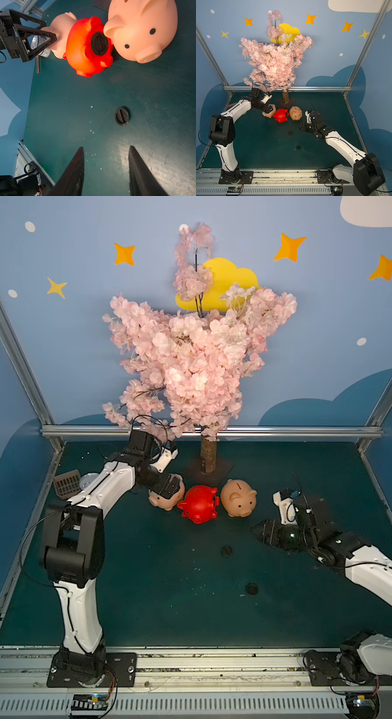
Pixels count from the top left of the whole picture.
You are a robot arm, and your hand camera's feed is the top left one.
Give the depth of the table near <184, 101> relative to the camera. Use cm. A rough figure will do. 17
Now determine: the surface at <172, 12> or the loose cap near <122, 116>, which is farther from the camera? loose cap near <122, 116>
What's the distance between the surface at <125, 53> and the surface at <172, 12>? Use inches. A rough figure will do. 3
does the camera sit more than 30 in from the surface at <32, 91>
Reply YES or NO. NO
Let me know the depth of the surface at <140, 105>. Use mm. 218
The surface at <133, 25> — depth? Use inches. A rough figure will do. 5
